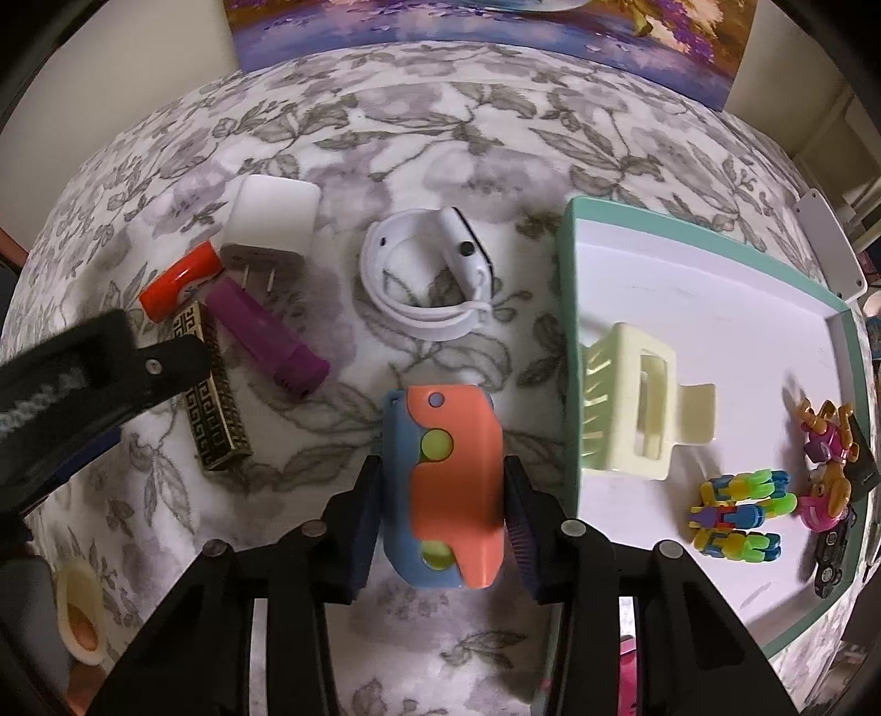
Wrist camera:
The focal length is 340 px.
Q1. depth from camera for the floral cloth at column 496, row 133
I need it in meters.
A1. Its depth is about 0.167 meters.

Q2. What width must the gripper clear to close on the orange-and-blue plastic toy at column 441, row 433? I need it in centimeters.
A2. Something like 3.9 centimeters.

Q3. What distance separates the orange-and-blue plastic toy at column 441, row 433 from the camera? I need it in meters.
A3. Approximately 0.107 meters.

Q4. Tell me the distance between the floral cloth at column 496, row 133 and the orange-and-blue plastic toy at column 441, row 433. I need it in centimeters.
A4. 18.3 centimeters or so.

